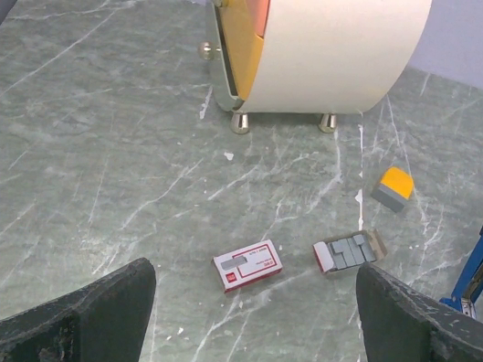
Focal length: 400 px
Query: Measured side to side, is the block at (x=393, y=187) larger than 8.5cm? Reply YES or NO.
Result: NO
Query: I'd like the real length of the red-and-white box at (x=246, y=265), please. Tell me briefly.
Result: Looks like 6.8cm.
Query: distance the red-and-white box at (x=246, y=265) and the block at (x=393, y=187)
Tell me briefly.
Result: Straight line: 22.6cm.
Query: Does a 6cm opening suffice to grasp the red-and-white box at (x=246, y=265) across its width? Reply YES or NO.
Result: YES
Query: Depth comparison between the block at (x=393, y=187) and the red-and-white box at (x=246, y=265): which is farther? Answer in a sentence.
Result: The block is more distant.
